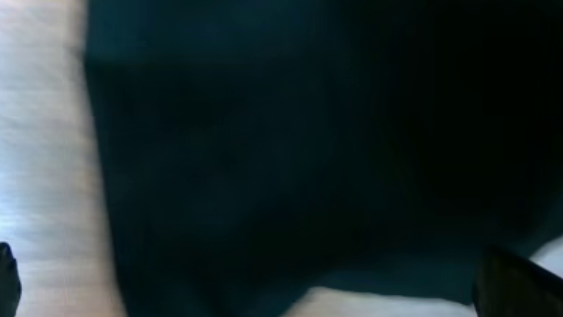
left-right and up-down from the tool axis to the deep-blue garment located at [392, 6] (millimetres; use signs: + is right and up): +48, +31
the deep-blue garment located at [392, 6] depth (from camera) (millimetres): 158
